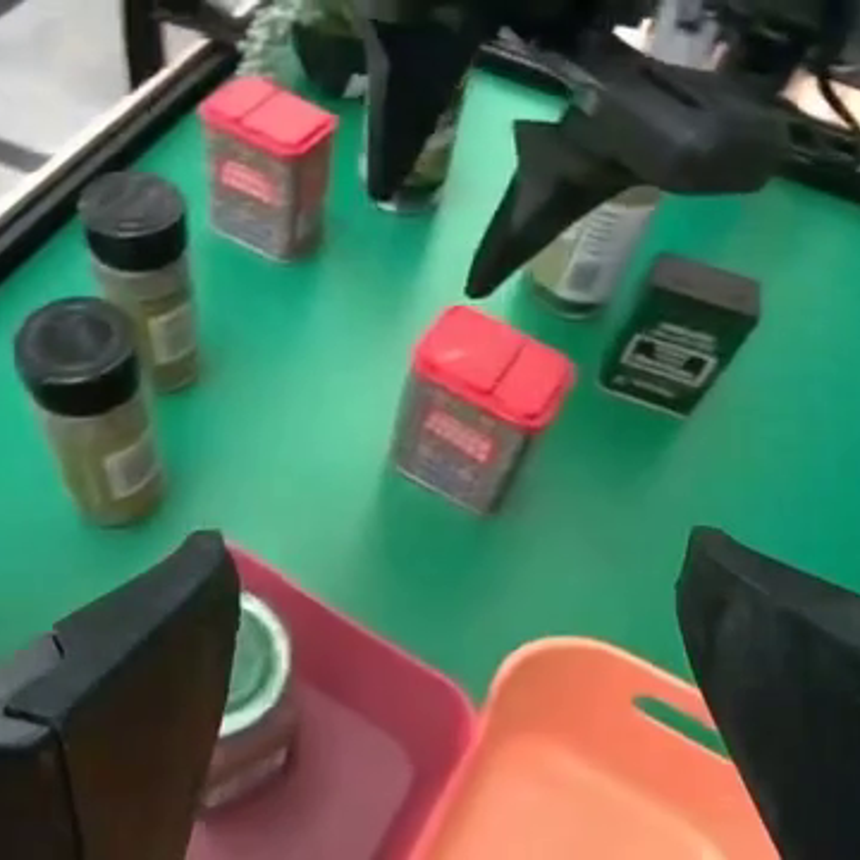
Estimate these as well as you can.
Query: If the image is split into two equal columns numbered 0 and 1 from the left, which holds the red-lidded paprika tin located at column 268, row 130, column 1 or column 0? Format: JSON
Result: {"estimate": "column 0"}
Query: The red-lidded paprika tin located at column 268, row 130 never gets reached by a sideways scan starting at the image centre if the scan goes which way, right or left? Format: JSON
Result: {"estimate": "right"}
